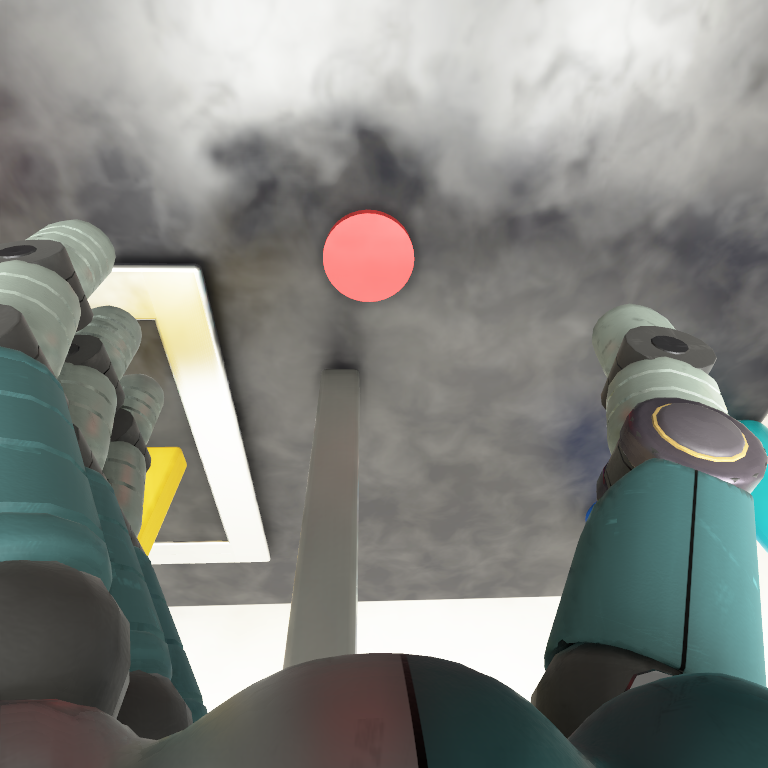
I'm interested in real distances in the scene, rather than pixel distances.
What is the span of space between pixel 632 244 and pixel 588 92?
0.335 ft

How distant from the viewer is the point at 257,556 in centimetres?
47.2

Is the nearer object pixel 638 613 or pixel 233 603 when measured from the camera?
pixel 638 613

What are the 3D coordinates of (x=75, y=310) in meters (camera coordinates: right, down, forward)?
(-0.097, -0.023, 0.137)

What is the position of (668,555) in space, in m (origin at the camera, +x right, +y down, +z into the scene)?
(0.060, 0.036, 0.091)

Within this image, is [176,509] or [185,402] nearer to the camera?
[185,402]

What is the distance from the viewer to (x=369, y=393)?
365 millimetres

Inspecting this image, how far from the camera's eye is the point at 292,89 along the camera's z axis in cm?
23.6

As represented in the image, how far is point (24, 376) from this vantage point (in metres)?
0.090

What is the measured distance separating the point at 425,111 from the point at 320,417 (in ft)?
0.642

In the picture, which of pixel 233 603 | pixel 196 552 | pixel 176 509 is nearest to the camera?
pixel 176 509

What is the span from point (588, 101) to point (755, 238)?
159mm

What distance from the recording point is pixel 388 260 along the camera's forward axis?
288 millimetres

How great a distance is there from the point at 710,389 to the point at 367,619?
0.609 m

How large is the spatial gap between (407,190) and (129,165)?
0.164 m

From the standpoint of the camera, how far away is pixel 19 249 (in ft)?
0.456

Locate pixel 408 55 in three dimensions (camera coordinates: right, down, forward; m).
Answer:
(0.013, -0.173, 0.229)

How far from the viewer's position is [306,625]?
191 mm

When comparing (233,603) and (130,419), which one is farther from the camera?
(233,603)

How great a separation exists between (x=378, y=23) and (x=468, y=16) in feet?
0.150

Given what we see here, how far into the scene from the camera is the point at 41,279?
12.8 cm

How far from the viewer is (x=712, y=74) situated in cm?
23.9

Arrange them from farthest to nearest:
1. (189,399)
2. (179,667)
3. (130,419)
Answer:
(189,399) → (130,419) → (179,667)
